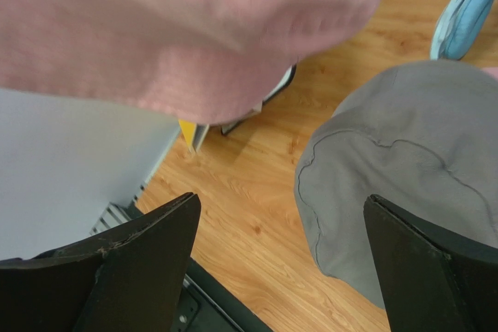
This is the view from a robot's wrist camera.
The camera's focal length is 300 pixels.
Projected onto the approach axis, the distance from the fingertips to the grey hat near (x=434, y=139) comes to 53 mm.
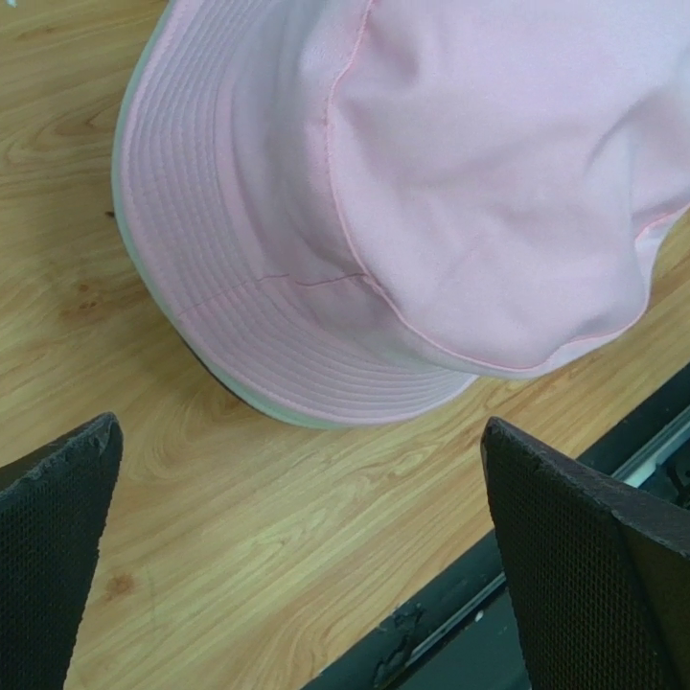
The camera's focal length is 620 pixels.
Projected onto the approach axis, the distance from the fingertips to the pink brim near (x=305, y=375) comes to 80 mm.
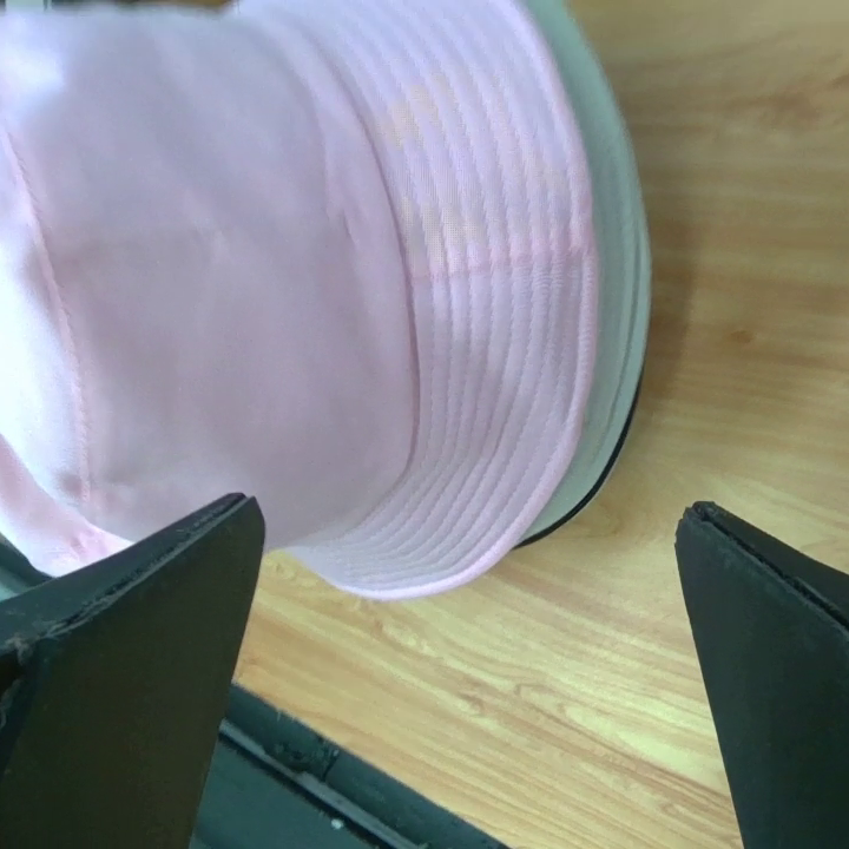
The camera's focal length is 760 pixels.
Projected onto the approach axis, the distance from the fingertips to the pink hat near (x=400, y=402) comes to 79 mm.
